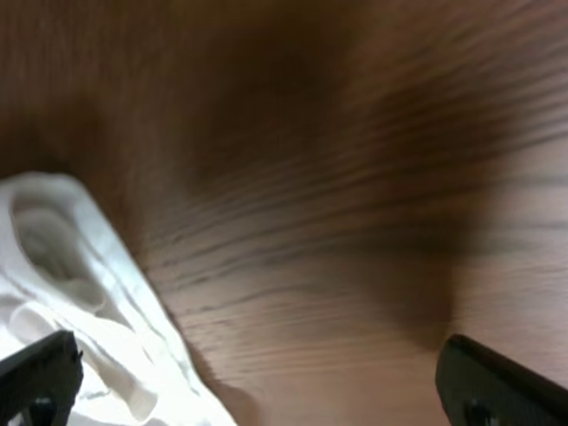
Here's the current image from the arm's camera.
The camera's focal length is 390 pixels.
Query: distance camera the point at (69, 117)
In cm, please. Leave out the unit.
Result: 10.2
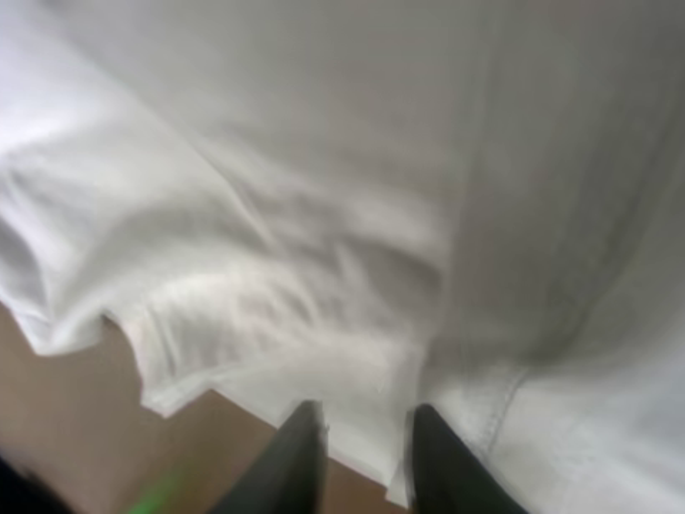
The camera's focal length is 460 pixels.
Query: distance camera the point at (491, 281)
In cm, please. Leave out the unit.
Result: 10.3
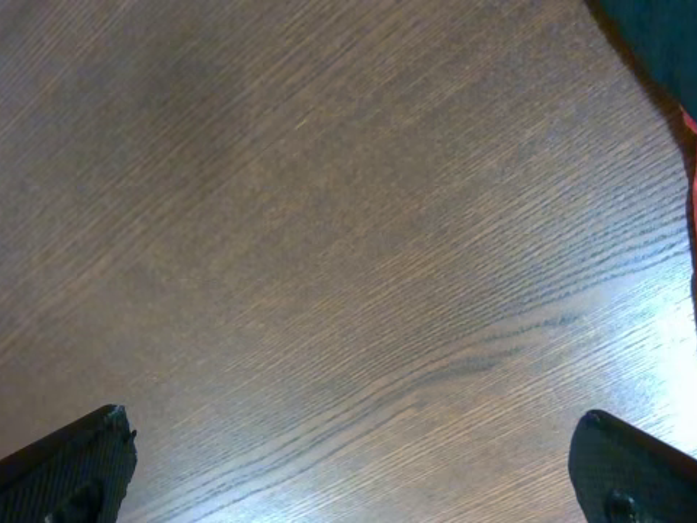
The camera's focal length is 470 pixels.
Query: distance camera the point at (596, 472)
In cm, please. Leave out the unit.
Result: 8.6
